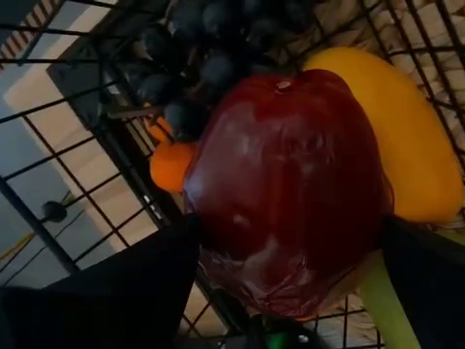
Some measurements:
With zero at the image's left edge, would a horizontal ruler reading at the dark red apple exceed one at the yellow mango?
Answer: No.
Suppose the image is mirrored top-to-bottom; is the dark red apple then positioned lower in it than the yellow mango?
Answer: No.
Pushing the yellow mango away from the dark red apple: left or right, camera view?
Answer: Right.
